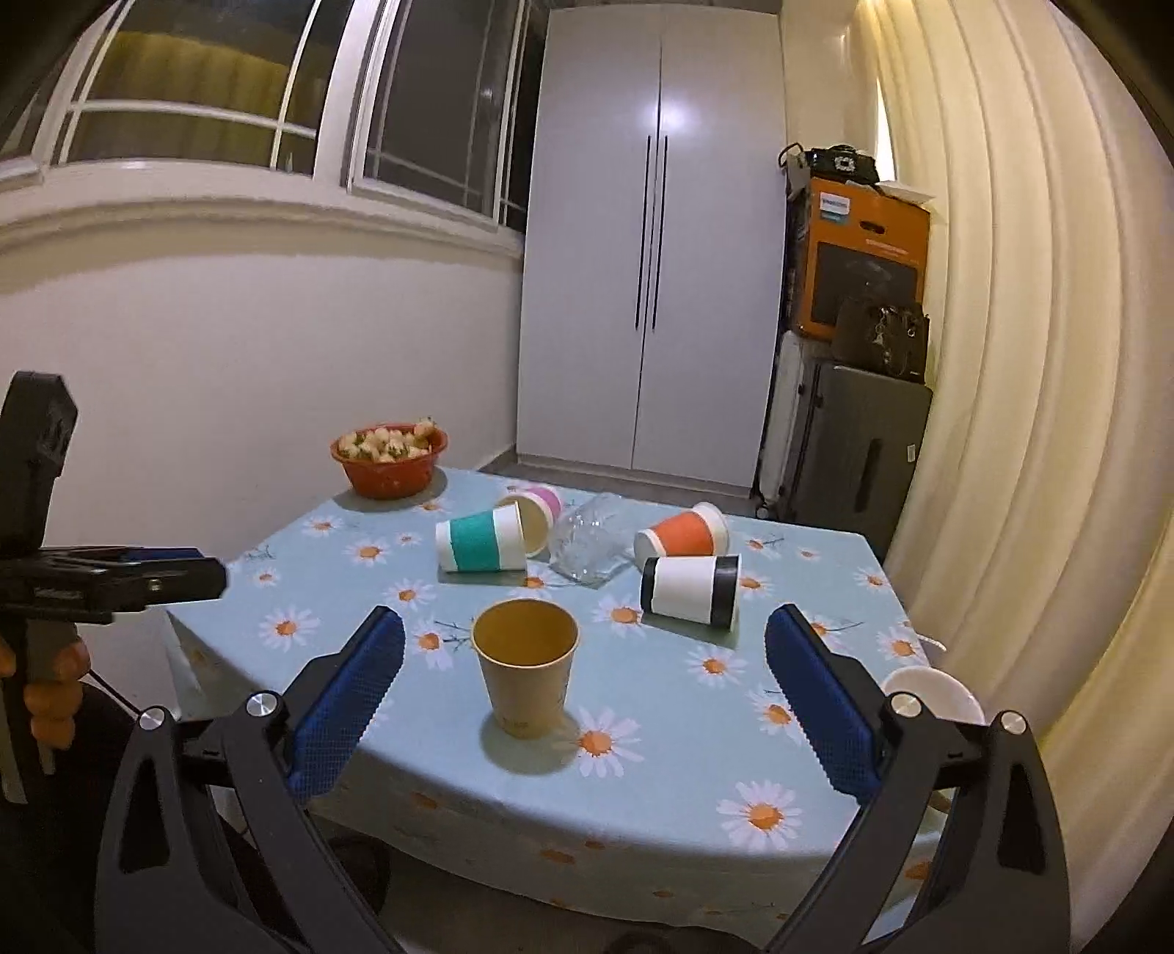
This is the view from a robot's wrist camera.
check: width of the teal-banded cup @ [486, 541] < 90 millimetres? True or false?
true

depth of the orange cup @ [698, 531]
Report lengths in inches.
around 19.0 inches

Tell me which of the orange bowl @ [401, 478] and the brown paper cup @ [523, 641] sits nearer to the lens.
the brown paper cup

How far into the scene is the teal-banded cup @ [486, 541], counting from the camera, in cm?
around 45.2 centimetres

